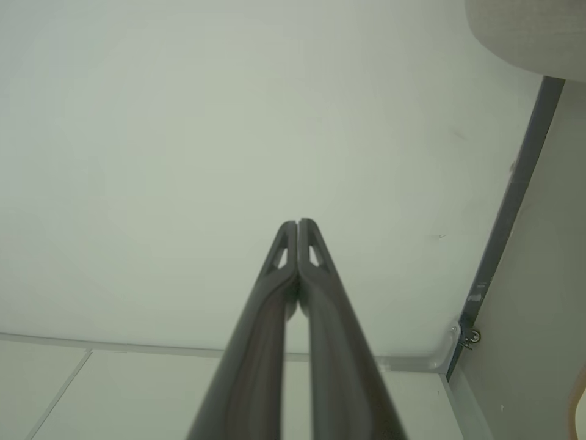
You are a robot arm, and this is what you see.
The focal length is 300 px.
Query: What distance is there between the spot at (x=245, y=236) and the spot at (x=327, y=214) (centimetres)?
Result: 23.6
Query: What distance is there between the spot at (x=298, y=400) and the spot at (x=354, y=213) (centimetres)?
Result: 58.5
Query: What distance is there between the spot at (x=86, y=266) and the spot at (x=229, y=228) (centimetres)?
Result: 48.4
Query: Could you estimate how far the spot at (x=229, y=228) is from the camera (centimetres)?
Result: 83.1
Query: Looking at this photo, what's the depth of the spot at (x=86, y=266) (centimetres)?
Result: 90.0
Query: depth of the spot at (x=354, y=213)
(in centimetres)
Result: 80.7
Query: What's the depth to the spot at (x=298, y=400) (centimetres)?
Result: 87.0
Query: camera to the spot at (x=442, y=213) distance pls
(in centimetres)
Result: 80.2
